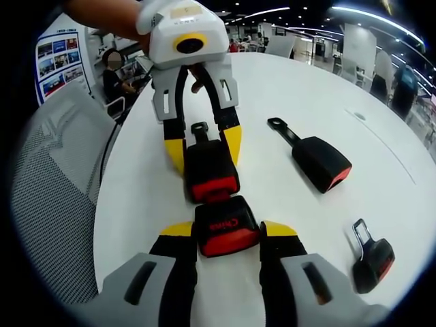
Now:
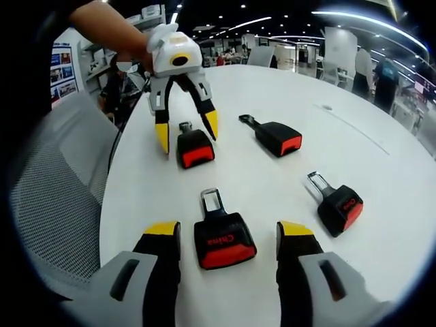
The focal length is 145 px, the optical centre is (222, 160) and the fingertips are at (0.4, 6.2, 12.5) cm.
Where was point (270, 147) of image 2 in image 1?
[312, 176]
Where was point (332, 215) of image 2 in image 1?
[365, 273]
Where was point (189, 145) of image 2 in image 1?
[203, 173]
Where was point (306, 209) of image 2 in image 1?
[341, 261]
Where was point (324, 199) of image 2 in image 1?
[364, 257]
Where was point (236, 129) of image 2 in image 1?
[265, 136]
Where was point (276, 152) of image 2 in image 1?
[320, 186]
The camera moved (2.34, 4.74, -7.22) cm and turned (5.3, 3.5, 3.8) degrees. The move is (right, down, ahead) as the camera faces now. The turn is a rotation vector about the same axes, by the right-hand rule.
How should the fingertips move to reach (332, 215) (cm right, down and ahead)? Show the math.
In image 1: (365, 273)
Lens distortion: too large to triangulate
Depth by eye: about 11.1 cm
Right of the camera: about 11.7 cm
Down from the camera: about 5.8 cm
From the fingertips = (right, down, depth) - fingertips = (11.7, 5.8, 11.1) - (0.4, 6.2, 12.5) = (11.3, -0.4, -1.4) cm
Would the fingertips close on that exact spot? no
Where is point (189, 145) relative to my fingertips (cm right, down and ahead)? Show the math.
In image 1: (203, 173)
Lens distortion: small
Without the rotation = (203, 173) rotated by (-5.3, -3.5, -3.8) degrees = (195, 188)
Disparity in y = 188 - 145 = 43 px
Pixels from centre = 188 - 160 = 28 px
Depth = (focal length * move down - pixels from centre * move ahead) / disparity = (145 * 4.74 - 28 * (-7.22)) / 43 = (687.3 - (-202.16)) / 43 = 889.46 / 43 = 20.7 cm
Right of the camera = (x - centre x) * depth / focal length = (189 - 222) * 20.7 / 145 = -4.7 cm
Down from the camera = (y - centre y) * depth / focal length = (145 - 160) * 20.7 / 145 = -2.1 cm
From the fingertips = (right, down, depth) - fingertips = (-4.7, -2.1, 20.7) - (0.4, 6.2, 12.5) = (-5.1, -8.3, 8.2) cm
Would the fingertips close on that exact spot? no
